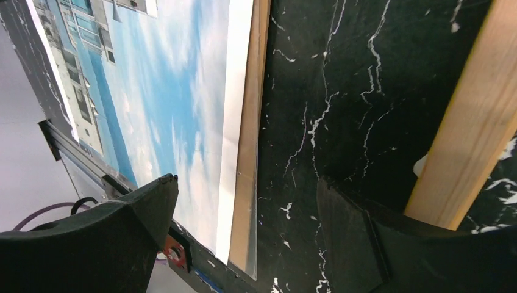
Prompt: Operator check: the thin brown board at (x=478, y=126) left or right of TCP?
Response: right

